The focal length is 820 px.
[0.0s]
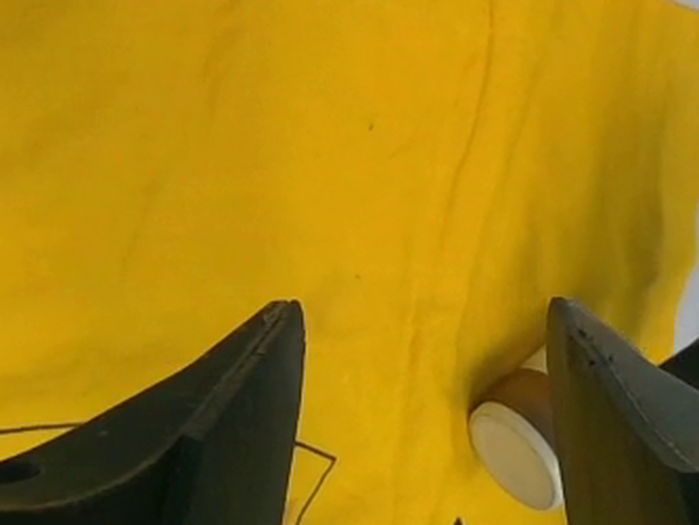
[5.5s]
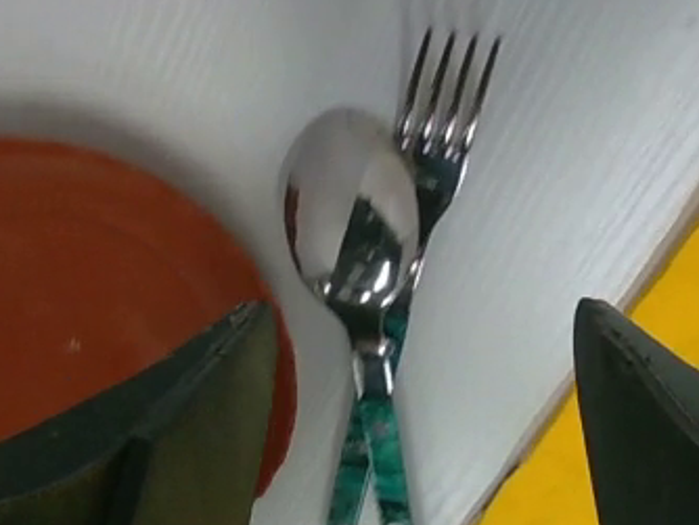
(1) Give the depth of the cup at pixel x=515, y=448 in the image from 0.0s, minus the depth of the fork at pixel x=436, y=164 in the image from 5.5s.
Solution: 163 millimetres
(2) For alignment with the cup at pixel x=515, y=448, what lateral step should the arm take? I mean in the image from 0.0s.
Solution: 50 millimetres right
